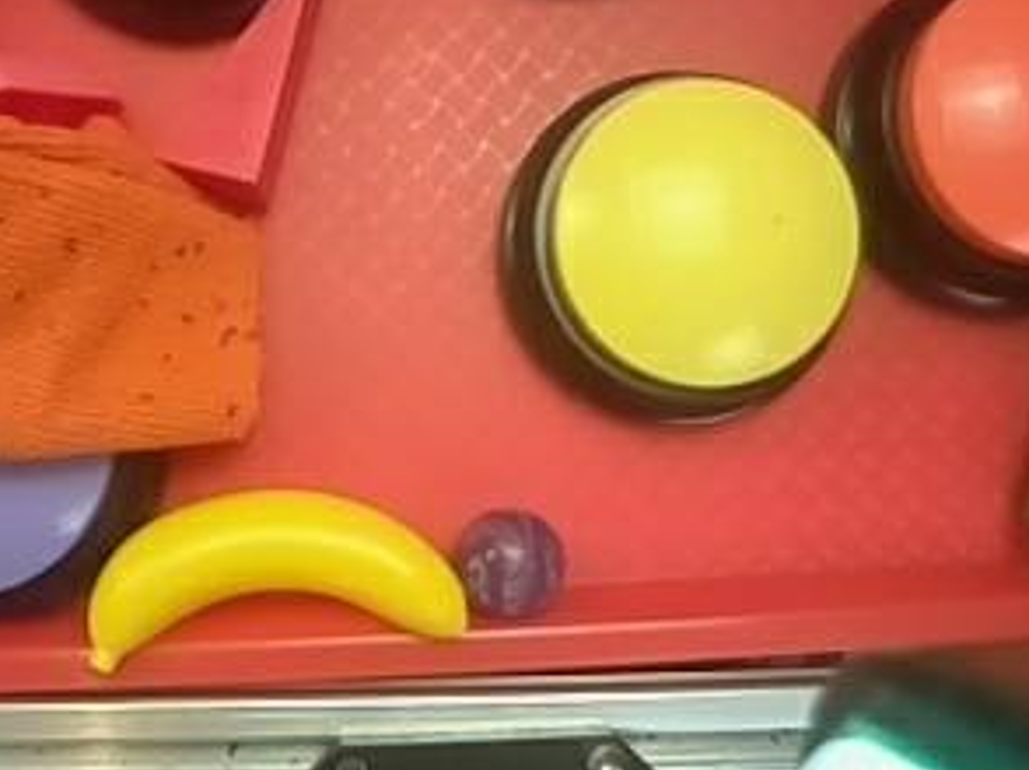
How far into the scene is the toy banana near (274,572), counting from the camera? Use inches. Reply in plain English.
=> The camera is separated from the toy banana near (274,572) by 10.6 inches.
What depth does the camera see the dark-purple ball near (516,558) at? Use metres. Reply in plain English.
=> In this image, the depth of the dark-purple ball near (516,558) is roughly 0.270 metres.
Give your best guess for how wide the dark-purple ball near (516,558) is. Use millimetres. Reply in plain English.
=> The width across the dark-purple ball near (516,558) works out to 24 millimetres.
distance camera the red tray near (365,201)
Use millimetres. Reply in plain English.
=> The red tray near (365,201) appears at a camera distance of 294 millimetres.
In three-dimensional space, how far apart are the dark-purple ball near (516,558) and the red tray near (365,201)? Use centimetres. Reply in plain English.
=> The dark-purple ball near (516,558) and the red tray near (365,201) are 9.8 centimetres apart.
